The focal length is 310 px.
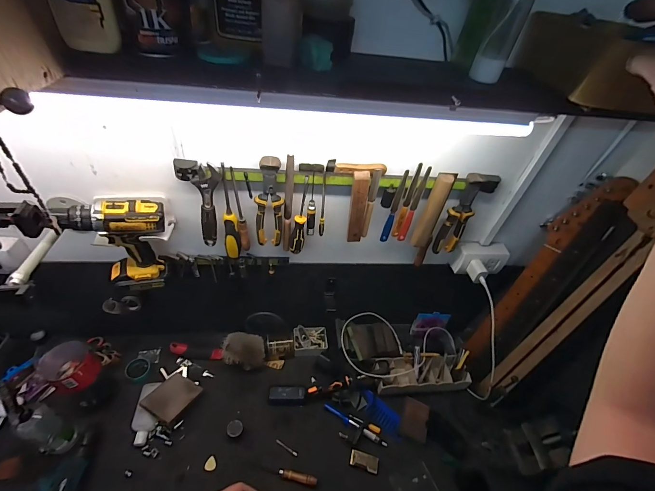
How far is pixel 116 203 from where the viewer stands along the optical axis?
1.871 feet

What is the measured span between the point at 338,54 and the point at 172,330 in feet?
2.928

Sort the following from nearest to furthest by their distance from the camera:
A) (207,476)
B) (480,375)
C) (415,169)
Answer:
(415,169)
(207,476)
(480,375)

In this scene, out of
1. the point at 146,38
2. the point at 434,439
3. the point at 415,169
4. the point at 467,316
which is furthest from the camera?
the point at 467,316

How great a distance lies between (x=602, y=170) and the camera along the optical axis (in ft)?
2.262

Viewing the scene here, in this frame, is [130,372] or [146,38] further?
[130,372]

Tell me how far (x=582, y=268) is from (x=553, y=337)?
17.9 cm

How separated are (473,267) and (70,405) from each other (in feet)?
3.469

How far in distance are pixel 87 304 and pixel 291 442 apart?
2.784ft

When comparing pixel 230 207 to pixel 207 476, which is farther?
pixel 207 476

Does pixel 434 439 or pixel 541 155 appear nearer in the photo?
pixel 541 155

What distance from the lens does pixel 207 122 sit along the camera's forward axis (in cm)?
56.3

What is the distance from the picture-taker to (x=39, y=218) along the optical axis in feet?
1.014

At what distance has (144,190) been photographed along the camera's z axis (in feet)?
1.974

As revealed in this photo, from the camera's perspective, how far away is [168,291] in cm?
97.2

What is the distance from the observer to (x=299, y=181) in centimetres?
60.6

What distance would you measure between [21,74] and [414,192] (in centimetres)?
59.6

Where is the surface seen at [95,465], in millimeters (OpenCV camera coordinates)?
(-537, 510, 695)

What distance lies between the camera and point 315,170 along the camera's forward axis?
0.603m

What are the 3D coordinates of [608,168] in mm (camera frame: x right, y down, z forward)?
(601, -164, 691)

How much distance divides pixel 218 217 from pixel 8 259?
46.8cm

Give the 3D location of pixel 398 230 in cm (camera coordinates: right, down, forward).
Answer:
(16.1, -3.4, 72.2)

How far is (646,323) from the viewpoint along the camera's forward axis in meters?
0.293
